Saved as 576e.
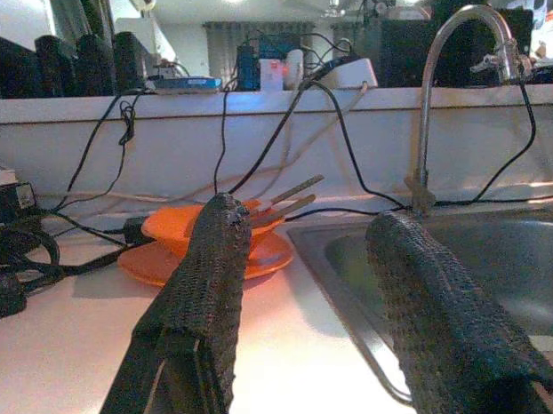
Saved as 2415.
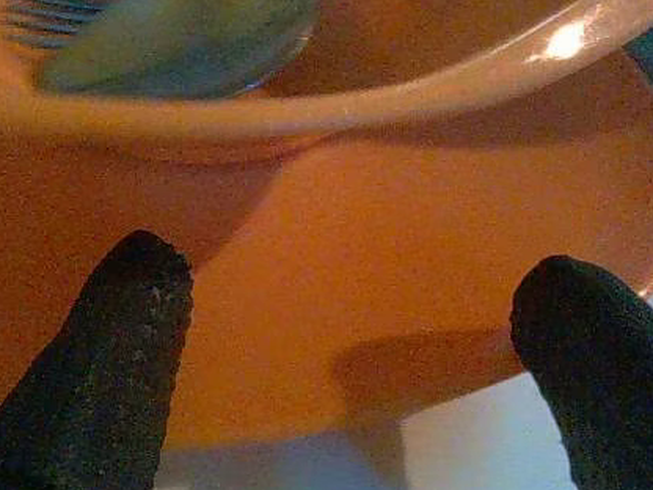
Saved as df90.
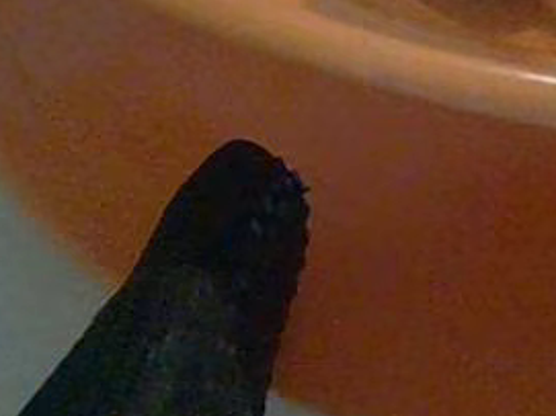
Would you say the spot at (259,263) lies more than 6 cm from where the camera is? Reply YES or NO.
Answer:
YES.
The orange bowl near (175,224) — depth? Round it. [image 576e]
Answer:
Roughly 50 cm.
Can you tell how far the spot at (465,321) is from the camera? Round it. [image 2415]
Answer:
Roughly 11 cm.
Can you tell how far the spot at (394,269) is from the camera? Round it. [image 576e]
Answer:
Roughly 9 cm.
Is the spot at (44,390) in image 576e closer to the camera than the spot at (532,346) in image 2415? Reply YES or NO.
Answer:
NO.
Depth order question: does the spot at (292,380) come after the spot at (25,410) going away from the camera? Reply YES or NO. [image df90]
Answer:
YES.
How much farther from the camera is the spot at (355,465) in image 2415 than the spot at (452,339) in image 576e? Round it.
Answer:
5 cm.
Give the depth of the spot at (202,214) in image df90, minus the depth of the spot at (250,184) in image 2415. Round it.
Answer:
-5 cm.
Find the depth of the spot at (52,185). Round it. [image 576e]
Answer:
Roughly 59 cm.
